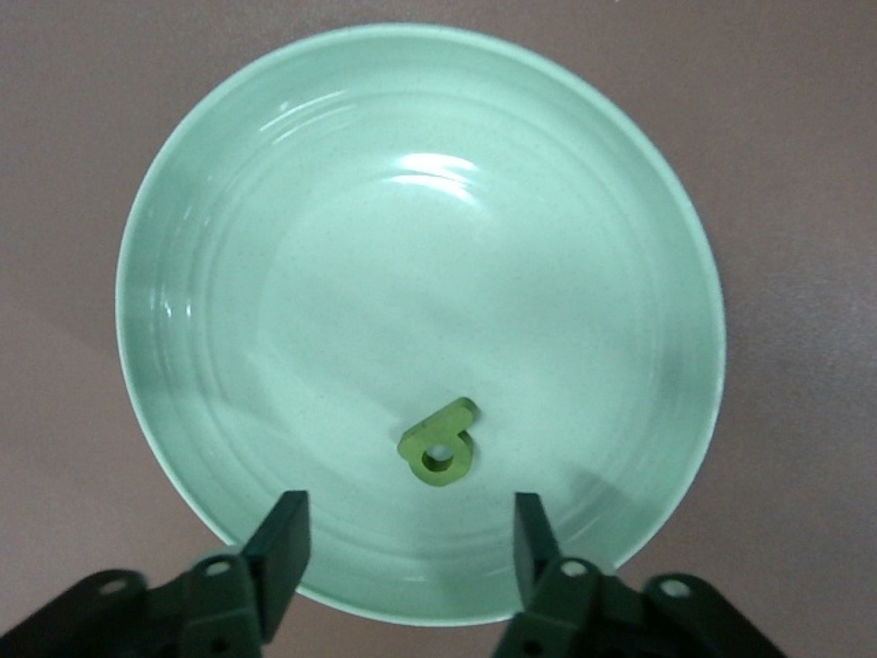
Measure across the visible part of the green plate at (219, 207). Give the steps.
True span ≈ 19.5 cm
Opposite edges: (150, 445), (688, 199)
Span in pixels = √((688 - 150)² + (445 - 199)²) = 592 px
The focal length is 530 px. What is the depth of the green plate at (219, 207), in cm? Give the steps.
Distance = focal length × true span / span in pixels = 530 × 19.5 / 592 = 17.5 cm
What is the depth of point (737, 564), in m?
0.20
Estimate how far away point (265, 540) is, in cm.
12.7
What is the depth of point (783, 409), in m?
0.18
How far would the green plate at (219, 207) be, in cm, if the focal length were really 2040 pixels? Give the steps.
Distance = focal length × true span / span in pixels = 2040 × 19.5 / 592 = 67.2 cm
